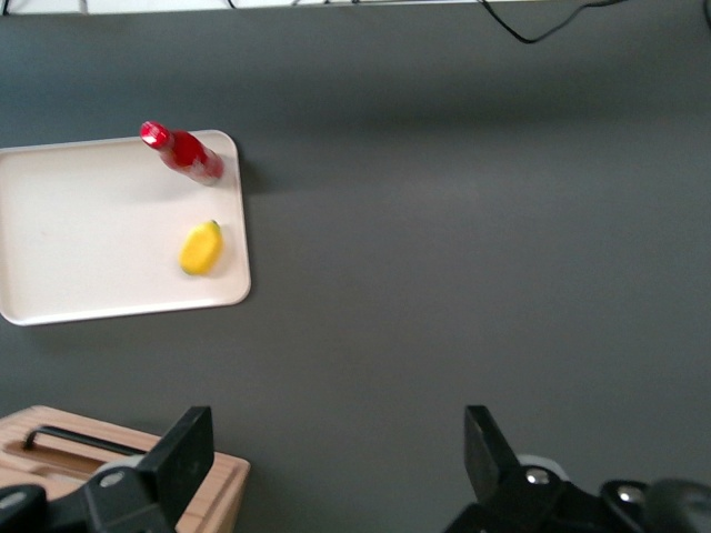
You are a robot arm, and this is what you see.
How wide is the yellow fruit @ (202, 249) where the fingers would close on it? roughly 5.4 cm
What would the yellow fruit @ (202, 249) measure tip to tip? It's 8.7 cm long.
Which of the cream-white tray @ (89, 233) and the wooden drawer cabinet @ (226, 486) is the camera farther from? Probably the cream-white tray.
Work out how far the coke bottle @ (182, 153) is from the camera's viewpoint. It's about 52.6 cm away.
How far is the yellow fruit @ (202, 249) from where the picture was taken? About 63.0 cm from the camera.
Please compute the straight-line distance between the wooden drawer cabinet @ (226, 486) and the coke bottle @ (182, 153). roughly 43.2 cm
